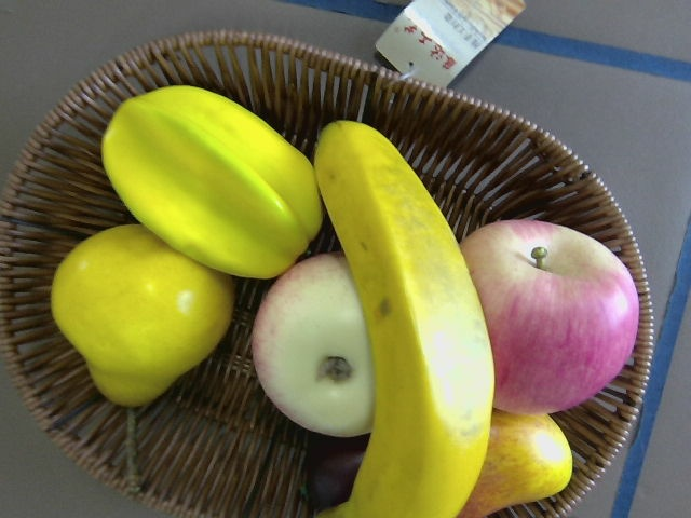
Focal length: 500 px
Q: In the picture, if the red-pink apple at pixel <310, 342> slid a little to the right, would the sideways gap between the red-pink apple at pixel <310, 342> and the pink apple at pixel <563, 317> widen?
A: no
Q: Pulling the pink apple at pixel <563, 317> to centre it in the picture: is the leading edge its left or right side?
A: left
